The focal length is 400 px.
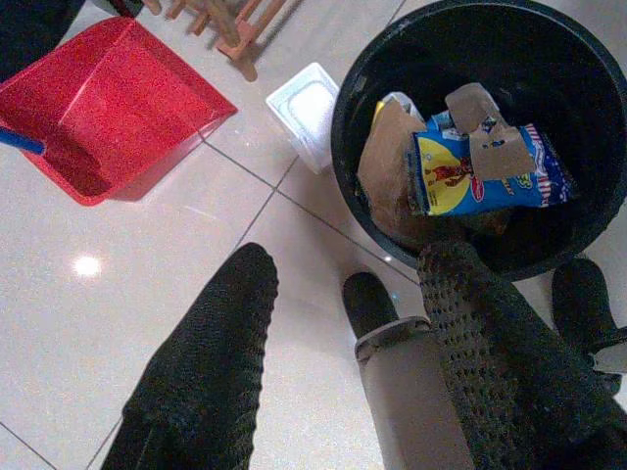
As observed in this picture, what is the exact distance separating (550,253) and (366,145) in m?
0.225

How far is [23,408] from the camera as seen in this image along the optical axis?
0.604 m

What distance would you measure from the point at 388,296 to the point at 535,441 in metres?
0.520

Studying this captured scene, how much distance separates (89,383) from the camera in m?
0.598

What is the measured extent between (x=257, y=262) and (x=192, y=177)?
563mm

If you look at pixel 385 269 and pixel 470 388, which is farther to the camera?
pixel 385 269

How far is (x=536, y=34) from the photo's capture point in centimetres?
36.9

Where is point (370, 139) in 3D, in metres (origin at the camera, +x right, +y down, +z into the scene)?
(0.062, -0.113, 0.457)

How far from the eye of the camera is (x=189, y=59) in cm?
61.3

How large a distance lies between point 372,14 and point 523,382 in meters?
0.639

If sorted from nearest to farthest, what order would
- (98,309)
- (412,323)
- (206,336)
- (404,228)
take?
1. (206,336)
2. (412,323)
3. (404,228)
4. (98,309)

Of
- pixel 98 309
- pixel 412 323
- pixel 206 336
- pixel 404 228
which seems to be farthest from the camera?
pixel 98 309

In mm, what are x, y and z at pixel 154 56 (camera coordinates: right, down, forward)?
(-257, -286, 616)

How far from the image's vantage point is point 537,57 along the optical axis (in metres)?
0.393

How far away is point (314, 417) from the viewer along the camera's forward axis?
1.880 ft

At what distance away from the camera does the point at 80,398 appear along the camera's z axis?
59.8 centimetres

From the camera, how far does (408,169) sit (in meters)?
0.461

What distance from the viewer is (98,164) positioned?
2.060 ft

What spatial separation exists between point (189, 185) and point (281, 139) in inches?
6.34

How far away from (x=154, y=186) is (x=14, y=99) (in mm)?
236

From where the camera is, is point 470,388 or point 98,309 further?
point 98,309

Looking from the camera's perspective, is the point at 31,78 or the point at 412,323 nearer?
the point at 412,323

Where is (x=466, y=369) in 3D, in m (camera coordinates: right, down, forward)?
(0.030, 0.027, 0.079)
